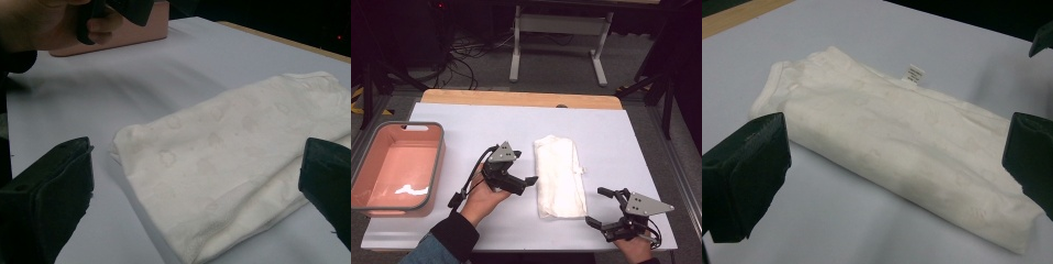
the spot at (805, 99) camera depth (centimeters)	21.7
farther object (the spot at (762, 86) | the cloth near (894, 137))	spot at (762, 86)
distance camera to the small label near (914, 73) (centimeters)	28.2
